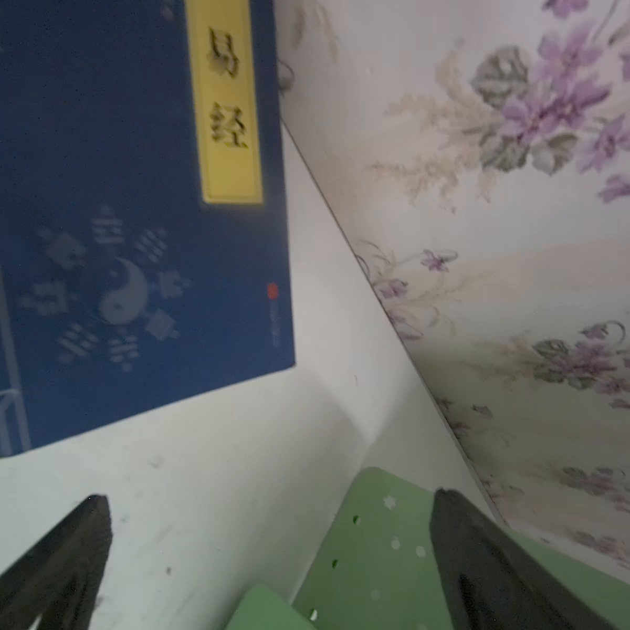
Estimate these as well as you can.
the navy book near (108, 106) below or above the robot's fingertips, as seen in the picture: above
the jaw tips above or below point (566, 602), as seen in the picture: above
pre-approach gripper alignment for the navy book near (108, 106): left 0.063m, then up 0.092m
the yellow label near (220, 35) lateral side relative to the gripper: left
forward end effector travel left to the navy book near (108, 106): 0.089m
